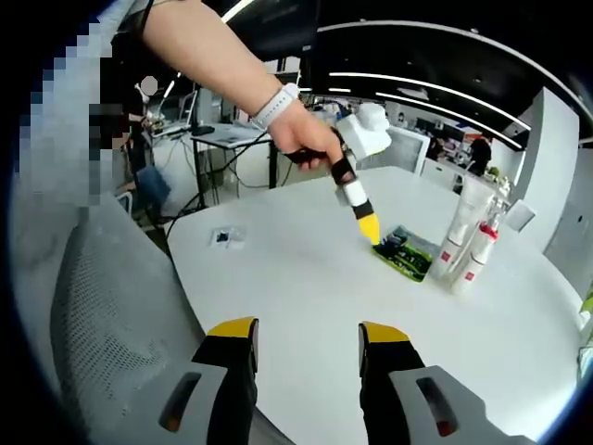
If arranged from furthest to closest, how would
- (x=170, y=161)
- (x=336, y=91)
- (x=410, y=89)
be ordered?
1. (x=336, y=91)
2. (x=410, y=89)
3. (x=170, y=161)

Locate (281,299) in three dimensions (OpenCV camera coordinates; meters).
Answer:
(-0.036, 0.087, 0.242)

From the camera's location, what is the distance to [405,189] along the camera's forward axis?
69.0 cm

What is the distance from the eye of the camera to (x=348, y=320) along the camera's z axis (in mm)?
225

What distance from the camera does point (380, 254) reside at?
0.33 metres

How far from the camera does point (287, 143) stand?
0.24 m

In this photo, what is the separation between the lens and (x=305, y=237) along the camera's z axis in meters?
0.36

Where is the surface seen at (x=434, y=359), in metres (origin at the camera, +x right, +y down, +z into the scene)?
(0.160, 0.161, 0.172)

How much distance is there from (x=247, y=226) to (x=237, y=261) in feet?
0.32

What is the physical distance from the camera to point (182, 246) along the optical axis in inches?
11.64

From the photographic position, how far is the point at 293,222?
1.294 feet

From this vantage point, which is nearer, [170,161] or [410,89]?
[170,161]

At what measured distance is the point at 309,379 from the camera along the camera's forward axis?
0.16m

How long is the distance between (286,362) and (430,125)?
5413 mm

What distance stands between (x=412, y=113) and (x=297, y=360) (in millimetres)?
5540

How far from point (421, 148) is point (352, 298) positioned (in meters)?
1.11

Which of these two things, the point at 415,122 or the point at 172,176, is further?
the point at 415,122

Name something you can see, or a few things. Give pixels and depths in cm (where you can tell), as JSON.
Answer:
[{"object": "sachet", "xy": [405, 252], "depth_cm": 34.1}, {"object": "bottle", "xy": [481, 250]}, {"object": "grey mesh chair", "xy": [111, 324]}, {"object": "tube", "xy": [463, 218], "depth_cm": 24.7}, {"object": "small dark packet", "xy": [225, 238], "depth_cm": 32.9}]
